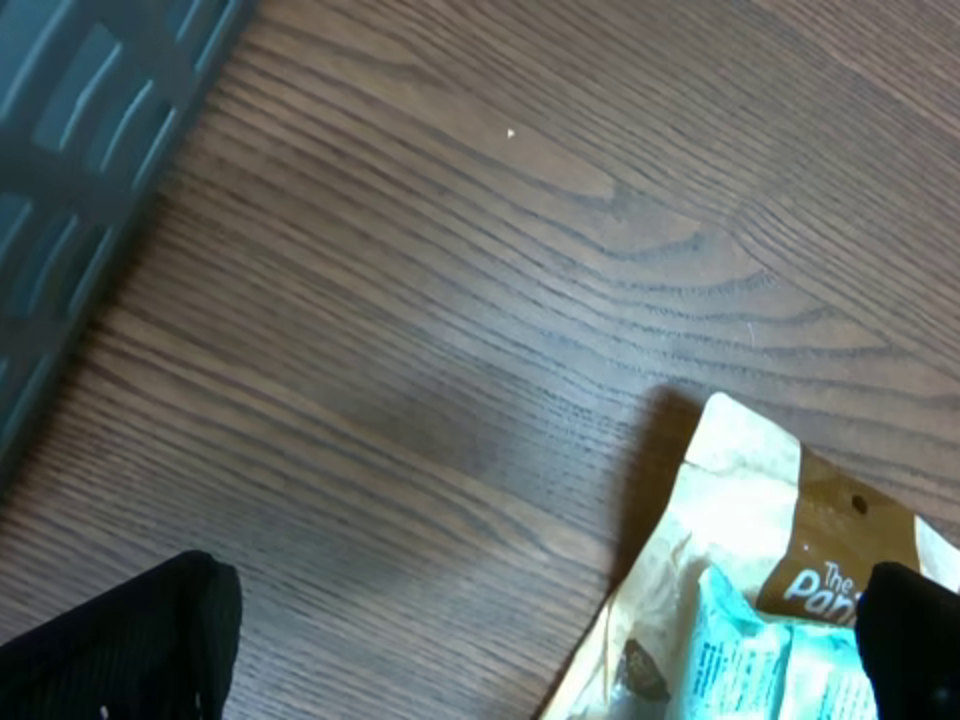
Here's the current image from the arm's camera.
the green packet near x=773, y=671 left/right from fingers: right by 7.1cm
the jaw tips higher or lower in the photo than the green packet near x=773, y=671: higher
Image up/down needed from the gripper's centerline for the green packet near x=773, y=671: down
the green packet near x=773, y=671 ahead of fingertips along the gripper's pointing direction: 6.5cm
